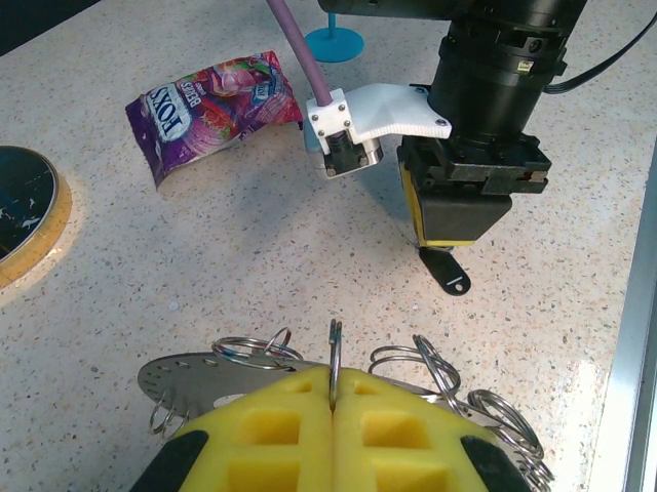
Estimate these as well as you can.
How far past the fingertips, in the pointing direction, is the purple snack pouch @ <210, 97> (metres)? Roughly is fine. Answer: 0.31m.
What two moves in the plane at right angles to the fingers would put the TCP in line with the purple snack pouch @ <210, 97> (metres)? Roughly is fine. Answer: Left by 0.11m; up by 0.03m.
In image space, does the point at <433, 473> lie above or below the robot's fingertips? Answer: Below.
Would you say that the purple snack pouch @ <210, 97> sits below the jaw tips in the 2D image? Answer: No.
